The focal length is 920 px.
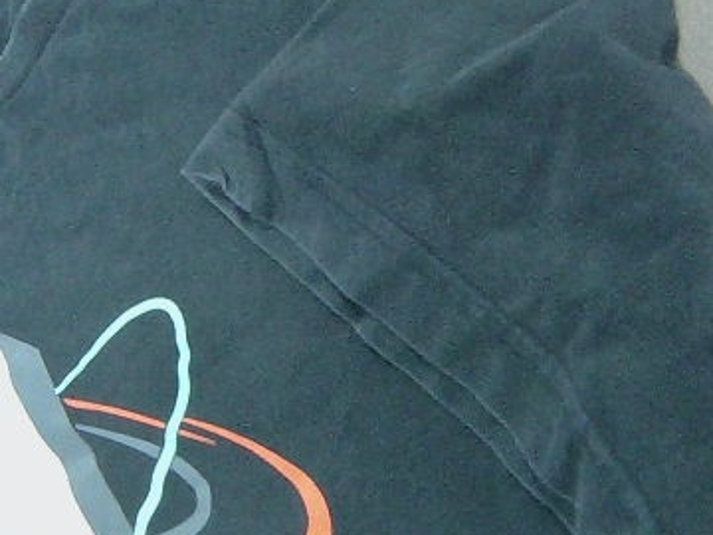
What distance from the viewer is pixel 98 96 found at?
0.319 m

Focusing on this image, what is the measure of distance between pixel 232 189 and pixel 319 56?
4.8 cm

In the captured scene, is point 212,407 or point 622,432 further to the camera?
point 212,407

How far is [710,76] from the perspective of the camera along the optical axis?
0.229 m

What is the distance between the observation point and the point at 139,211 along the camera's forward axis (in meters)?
0.303

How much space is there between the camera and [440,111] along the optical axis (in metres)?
0.236

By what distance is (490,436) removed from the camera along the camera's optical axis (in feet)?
0.775

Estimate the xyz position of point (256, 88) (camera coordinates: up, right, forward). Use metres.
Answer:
(0.053, -0.029, 0.270)

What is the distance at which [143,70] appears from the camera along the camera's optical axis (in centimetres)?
31.2

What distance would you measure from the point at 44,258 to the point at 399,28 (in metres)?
0.150

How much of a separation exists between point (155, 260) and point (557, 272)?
0.453 ft

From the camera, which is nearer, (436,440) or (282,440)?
(436,440)

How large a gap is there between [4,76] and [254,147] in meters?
0.122

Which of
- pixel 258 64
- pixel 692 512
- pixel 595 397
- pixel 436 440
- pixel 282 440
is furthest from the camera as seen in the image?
pixel 258 64

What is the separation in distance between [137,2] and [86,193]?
68 mm

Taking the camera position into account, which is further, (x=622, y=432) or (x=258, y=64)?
(x=258, y=64)

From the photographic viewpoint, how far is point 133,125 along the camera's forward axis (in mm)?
310

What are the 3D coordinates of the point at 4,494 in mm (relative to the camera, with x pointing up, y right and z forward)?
(-75, -116, 308)

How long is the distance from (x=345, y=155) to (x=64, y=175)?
0.117 m

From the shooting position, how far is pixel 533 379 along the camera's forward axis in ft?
0.729

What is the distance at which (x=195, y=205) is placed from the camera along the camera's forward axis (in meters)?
0.294

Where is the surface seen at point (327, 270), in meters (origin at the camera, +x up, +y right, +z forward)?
(-0.001, -0.008, 0.263)

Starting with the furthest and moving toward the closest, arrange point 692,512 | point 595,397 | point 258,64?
point 258,64 > point 595,397 > point 692,512
